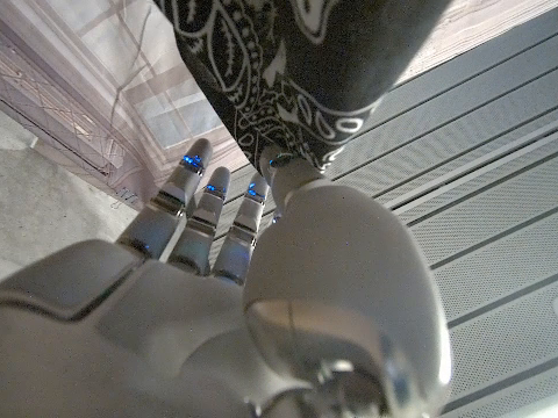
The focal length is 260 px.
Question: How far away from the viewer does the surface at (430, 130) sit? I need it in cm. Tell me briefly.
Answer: Roughly 150.3 centimetres from the viewpoint.

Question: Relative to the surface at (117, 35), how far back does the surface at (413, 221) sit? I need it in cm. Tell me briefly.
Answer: 81.2 centimetres behind.

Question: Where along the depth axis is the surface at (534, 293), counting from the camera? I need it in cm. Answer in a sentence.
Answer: It's roughly 104.6 centimetres from the lens.

